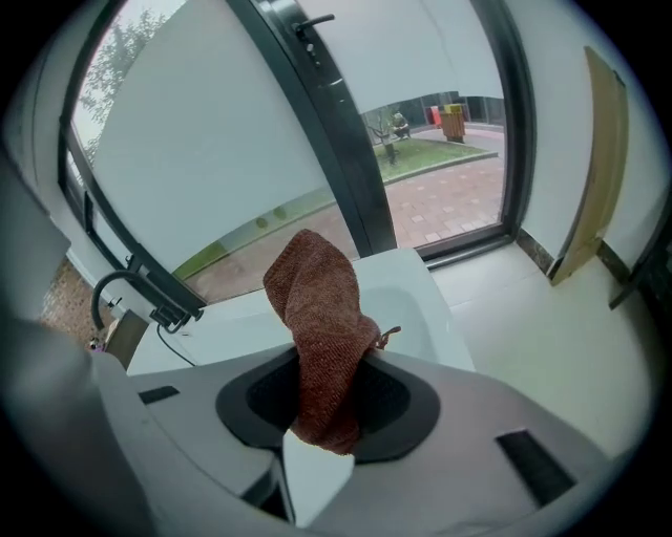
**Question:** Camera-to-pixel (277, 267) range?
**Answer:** about 10.8 centimeters

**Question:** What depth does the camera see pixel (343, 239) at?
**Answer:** about 81.0 centimeters

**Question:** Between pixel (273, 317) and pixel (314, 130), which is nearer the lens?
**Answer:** pixel (273, 317)

